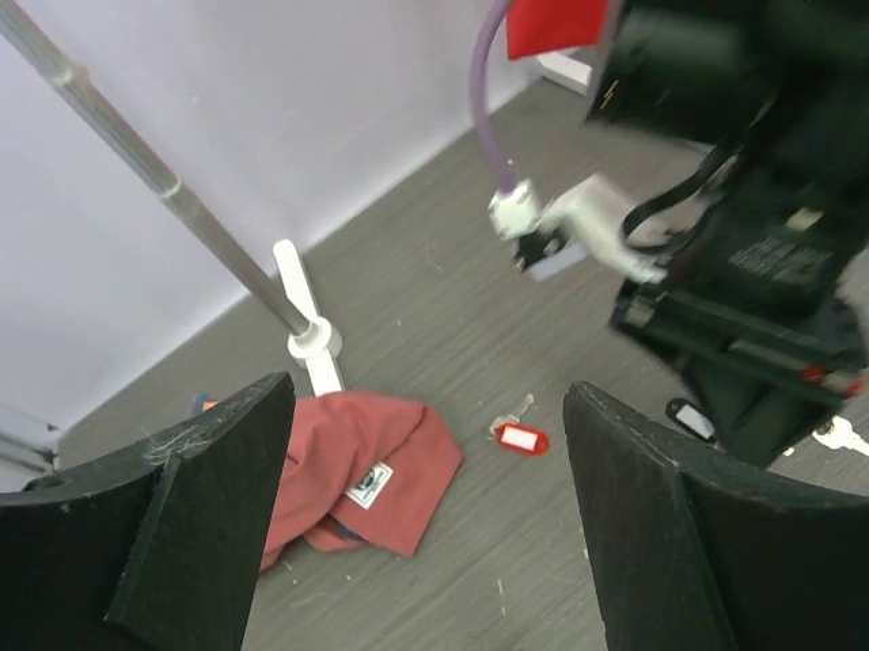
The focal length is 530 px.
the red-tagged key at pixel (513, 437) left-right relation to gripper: right
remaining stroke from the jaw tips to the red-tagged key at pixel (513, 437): 0.146 m
